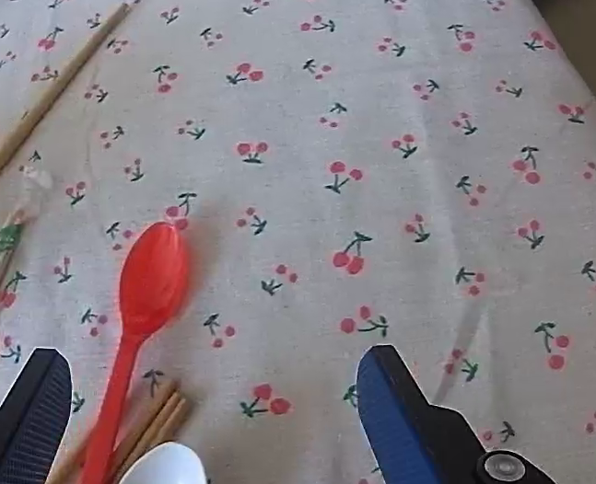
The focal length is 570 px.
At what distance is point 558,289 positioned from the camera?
0.669 ft

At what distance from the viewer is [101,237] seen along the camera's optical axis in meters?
0.236

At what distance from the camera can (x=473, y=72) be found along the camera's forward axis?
25.1 centimetres

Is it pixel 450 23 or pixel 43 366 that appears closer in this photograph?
pixel 43 366

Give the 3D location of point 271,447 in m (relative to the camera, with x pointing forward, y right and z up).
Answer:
(0.194, -0.008, -0.073)

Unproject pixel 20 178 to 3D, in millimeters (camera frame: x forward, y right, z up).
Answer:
(254, -135, 30)

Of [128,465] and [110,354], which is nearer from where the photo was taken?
[128,465]

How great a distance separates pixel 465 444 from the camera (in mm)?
89

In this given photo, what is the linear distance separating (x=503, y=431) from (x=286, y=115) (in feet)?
0.530

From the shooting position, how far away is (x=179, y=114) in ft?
0.849

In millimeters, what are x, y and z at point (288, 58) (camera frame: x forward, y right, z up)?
(265, -3, 89)

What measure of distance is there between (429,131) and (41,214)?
0.180 meters

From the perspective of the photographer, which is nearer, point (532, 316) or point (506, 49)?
point (532, 316)

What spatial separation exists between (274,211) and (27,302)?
11.5cm

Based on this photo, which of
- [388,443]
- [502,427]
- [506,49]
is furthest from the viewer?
[506,49]

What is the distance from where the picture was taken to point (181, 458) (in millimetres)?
178

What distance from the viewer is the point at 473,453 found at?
0.286ft

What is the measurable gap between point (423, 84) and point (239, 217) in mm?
105

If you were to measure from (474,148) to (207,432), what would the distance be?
0.518 feet

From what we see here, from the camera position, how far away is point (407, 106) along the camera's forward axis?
0.810ft

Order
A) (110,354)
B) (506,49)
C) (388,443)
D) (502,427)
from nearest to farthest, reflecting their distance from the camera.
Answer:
(388,443)
(502,427)
(110,354)
(506,49)

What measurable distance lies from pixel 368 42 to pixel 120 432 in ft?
0.680

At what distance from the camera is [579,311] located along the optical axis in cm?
19.9
